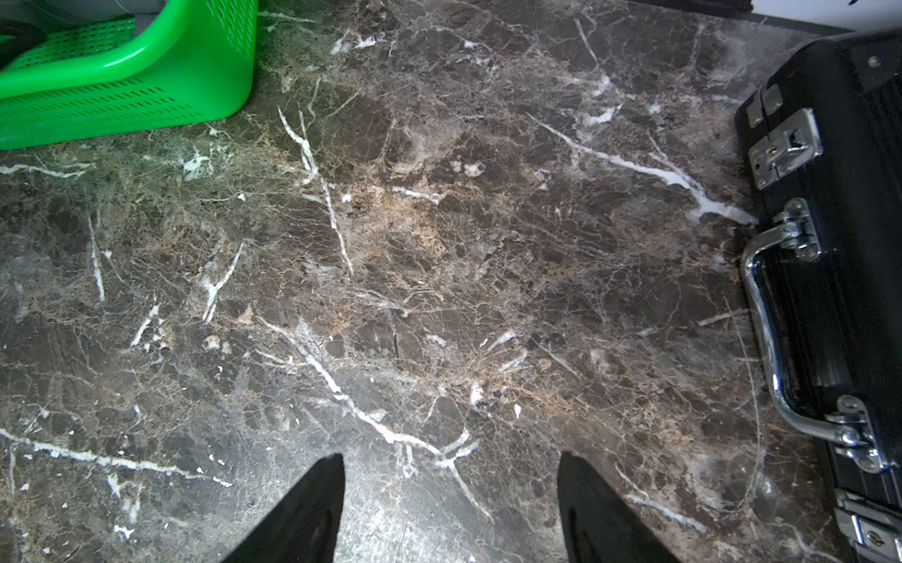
lateral gap from the jaws to the green perforated basket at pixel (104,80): left by 26 cm
the green perforated basket offset above or below gripper aim (wrist camera): up by 11 cm
the green perforated basket distance along gripper axis: 21 cm
